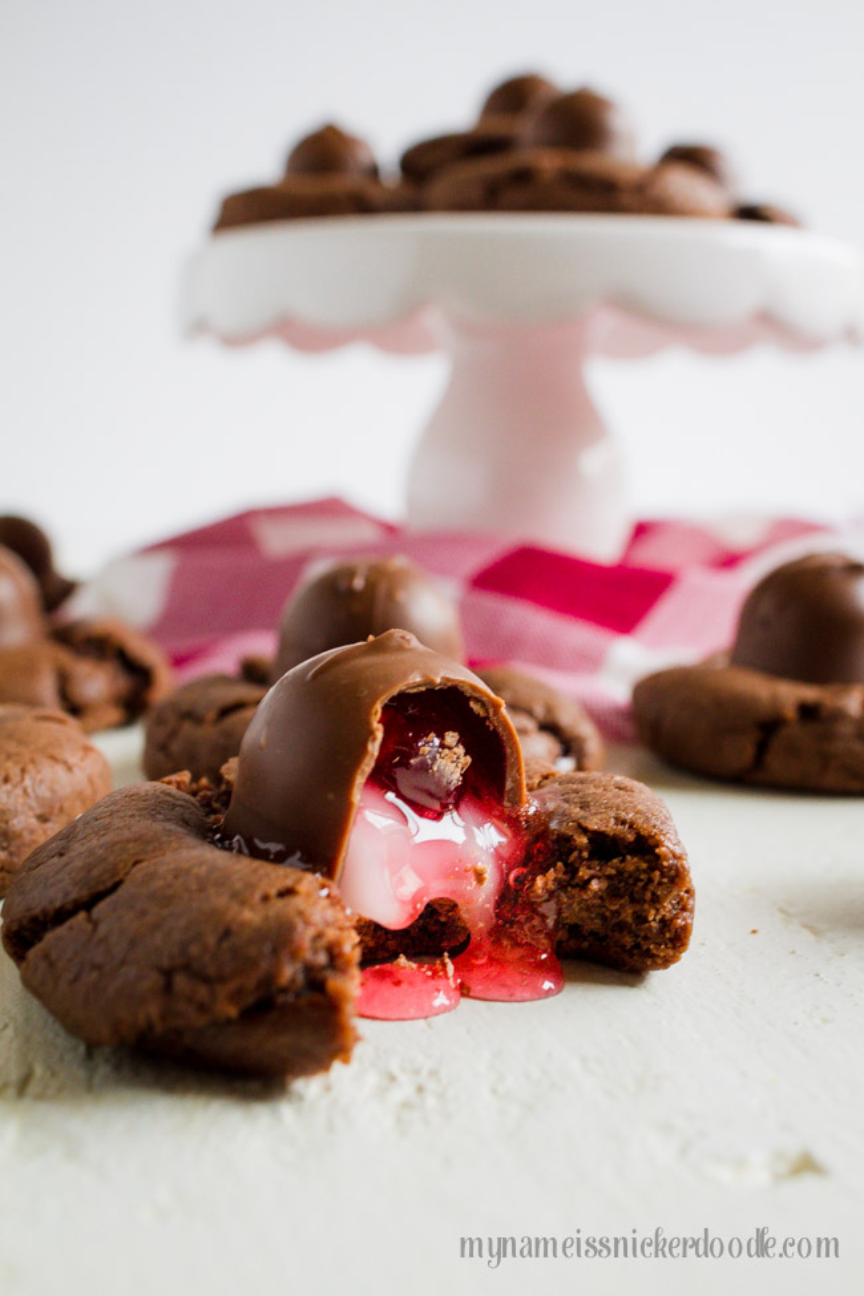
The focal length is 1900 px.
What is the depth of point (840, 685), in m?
0.249
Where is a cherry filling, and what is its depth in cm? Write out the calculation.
Location: (443, 859)
Edge pixels: (419, 694), (456, 1002)
Apparent size = √((456 − 419)² + (1002 − 694)²) = 310 px
True size ≈ 3.0 cm
Depth = focal length × true size ÷ apparent size = 1900 × 3.0 ÷ 310 = 18.4 cm
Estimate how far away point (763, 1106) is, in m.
0.168
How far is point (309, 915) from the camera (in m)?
0.169
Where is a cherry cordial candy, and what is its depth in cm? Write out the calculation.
Location: (398, 811)
Edge pixels: (313, 659), (504, 997)
Apparent size = √((504 − 313)² + (997 − 659)²) = 388 px
True size ≈ 3.8 cm
Depth = focal length × true size ÷ apparent size = 1900 × 3.8 ÷ 388 = 18.6 cm
